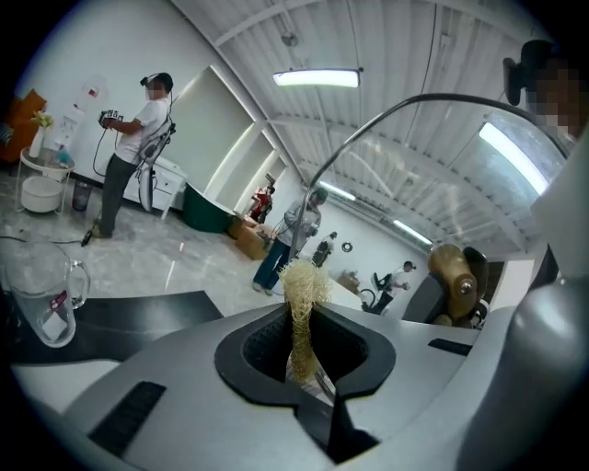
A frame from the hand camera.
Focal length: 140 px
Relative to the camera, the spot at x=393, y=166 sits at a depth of 7 ft.
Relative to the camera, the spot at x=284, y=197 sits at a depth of 15 ft.
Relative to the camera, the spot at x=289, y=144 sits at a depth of 11 ft.
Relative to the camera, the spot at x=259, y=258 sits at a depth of 9 ft.
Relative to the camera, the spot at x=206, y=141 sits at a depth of 7 ft.
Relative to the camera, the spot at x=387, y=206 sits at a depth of 11 ft.
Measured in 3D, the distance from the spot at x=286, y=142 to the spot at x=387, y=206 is 10 ft.
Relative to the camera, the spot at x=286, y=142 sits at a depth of 11 ft.
